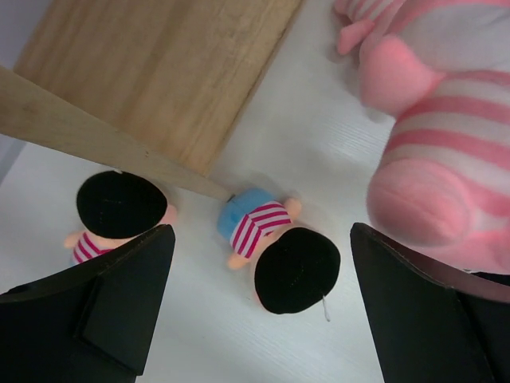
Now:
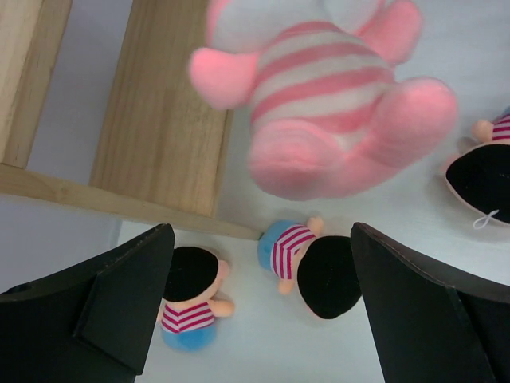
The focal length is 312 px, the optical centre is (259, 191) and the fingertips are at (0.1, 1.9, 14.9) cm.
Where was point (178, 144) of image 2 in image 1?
[191, 54]
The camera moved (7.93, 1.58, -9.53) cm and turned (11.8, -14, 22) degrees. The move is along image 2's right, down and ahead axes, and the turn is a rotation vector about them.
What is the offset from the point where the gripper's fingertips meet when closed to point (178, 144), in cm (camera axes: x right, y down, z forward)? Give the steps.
Same point in image 1: (191, 54)
Lens distortion: small
Without the rotation = (191, 54) rotated by (-11.8, 14, -22) degrees = (238, 145)
Parallax in x = 238 - 178 = 60 px
Pixels from centre = 238 - 259 = -21 px
Depth = (focal length · move right - pixels from centre · move ahead) / parallax = (312 · 7.93 - (-21) · (-9.53)) / 60 = (2474.16 - 200.13) / 60 = 2274.03 / 60 = 37.9 cm
Right of the camera ≈ -9.7 cm
Down from the camera ≈ -5.8 cm
Offset = (right, down, depth) - fingertips = (-9.7, -5.8, 37.9) - (0.1, 1.9, 14.9) = (-9.8, -7.7, 23.0) cm
Would the fingertips close on that exact spot? no
